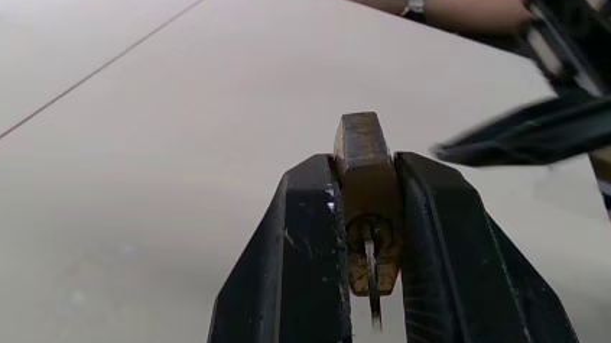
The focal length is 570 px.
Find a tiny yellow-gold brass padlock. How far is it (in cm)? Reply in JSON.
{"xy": [366, 200], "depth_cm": 9.0}
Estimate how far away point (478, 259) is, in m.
0.067
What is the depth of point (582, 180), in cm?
39.7
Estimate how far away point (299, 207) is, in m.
0.077
